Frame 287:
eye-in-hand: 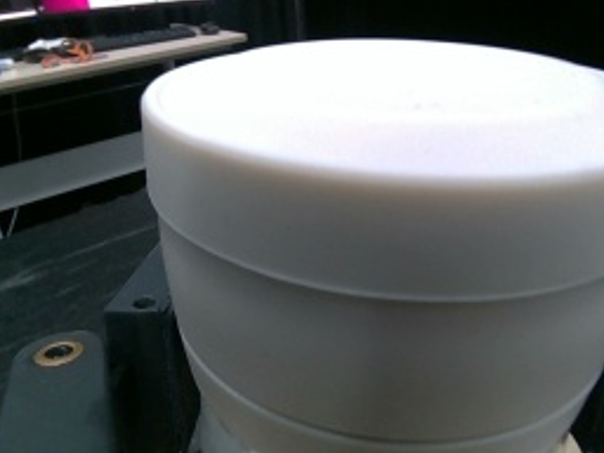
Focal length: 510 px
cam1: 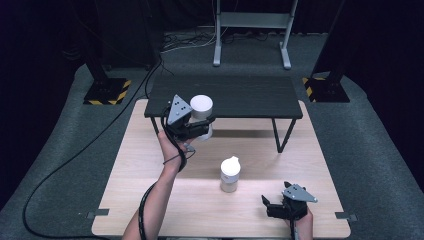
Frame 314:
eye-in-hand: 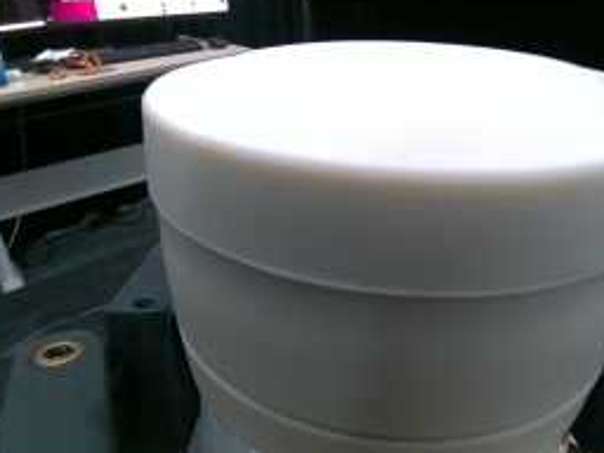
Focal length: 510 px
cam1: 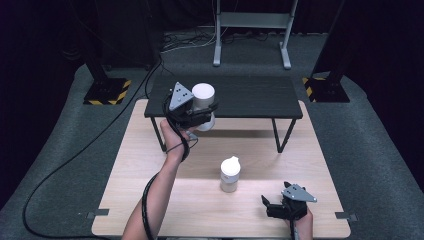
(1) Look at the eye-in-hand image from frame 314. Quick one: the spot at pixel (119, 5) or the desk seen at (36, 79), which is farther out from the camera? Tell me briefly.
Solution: The spot at pixel (119, 5).
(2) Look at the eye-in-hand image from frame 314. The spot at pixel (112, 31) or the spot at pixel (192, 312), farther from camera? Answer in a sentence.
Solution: The spot at pixel (112, 31), it's more distant.
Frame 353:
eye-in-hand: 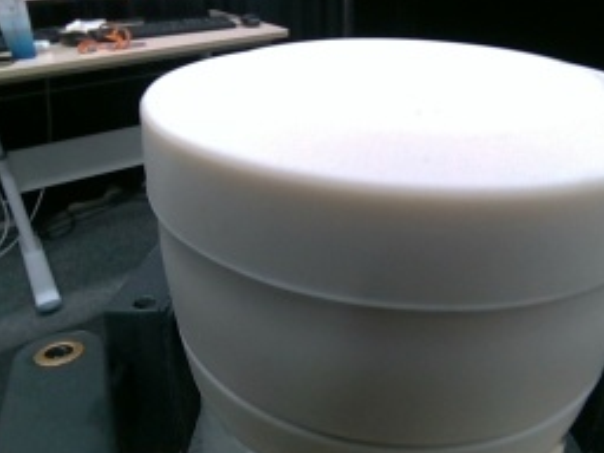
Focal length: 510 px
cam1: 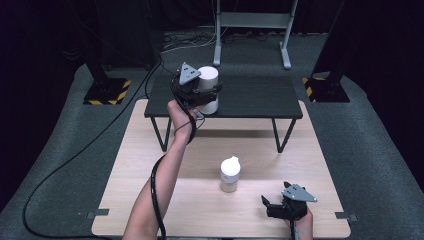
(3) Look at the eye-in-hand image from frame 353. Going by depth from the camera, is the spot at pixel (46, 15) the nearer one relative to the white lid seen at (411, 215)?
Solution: no
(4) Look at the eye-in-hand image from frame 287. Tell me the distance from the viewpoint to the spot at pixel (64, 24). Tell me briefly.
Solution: Somewhere near 1.61 m.
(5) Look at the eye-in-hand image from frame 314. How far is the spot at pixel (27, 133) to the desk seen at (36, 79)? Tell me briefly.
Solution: 0.34 m or so.
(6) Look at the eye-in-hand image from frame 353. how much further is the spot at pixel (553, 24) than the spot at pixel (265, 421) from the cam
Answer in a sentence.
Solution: It's 0.95 m deeper.
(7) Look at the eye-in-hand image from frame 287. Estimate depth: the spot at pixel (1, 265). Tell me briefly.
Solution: 0.24 m.
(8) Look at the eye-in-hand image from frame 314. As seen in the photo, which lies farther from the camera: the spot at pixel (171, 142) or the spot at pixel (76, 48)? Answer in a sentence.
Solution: It's the spot at pixel (76, 48).
